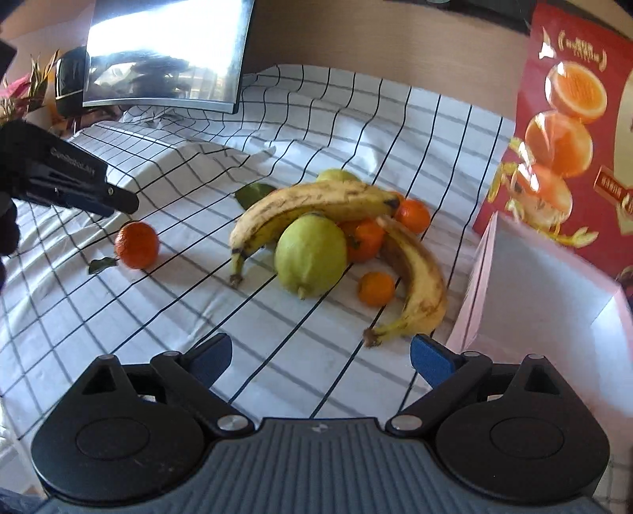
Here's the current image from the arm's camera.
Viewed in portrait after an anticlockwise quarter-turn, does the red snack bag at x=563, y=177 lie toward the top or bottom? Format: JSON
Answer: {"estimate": "top"}
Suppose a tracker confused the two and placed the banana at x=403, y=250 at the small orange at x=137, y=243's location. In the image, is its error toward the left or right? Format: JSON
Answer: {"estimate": "left"}
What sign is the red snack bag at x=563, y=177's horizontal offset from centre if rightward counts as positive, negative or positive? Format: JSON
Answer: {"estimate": "positive"}
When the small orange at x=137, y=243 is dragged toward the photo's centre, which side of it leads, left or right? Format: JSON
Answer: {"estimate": "right"}
